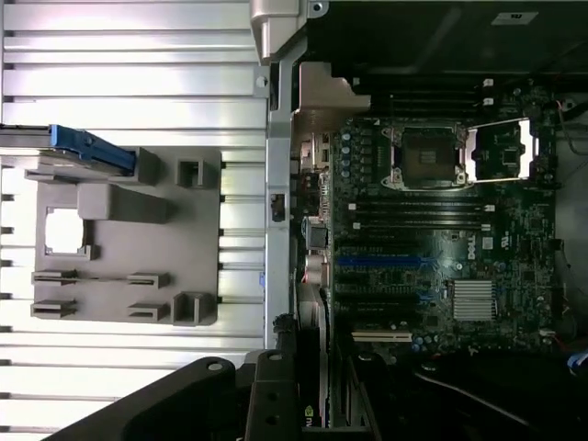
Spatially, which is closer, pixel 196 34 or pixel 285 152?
pixel 285 152

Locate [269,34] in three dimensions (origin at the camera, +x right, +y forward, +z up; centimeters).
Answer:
(-1.7, 26.0, 13.8)

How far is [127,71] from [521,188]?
477 mm

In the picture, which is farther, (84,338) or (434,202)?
(84,338)

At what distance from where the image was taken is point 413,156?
400 mm

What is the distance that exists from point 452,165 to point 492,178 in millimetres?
47

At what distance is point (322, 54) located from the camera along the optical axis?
364mm

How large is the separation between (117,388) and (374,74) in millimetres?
473

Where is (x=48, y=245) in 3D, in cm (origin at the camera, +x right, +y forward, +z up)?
(-28.0, 41.0, -2.4)

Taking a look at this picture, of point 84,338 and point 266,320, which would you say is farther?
point 84,338

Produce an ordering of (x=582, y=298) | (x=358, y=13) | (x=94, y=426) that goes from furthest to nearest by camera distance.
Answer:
(x=582, y=298) > (x=358, y=13) > (x=94, y=426)

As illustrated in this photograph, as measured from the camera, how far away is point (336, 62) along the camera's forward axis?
383mm

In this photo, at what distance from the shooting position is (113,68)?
43.4 cm

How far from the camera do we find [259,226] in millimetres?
422

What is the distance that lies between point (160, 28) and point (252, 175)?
0.211m

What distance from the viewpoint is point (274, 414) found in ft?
0.251

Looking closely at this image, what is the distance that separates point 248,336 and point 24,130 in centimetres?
29.4

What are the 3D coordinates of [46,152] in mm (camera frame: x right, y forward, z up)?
(-193, 280, 56)

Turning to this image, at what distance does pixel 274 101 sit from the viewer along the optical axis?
0.890 feet

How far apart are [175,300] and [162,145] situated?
0.599ft

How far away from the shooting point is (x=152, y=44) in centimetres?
43.1

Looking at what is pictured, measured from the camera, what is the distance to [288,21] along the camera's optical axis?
25.9 centimetres

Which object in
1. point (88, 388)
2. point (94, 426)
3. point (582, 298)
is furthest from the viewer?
point (88, 388)
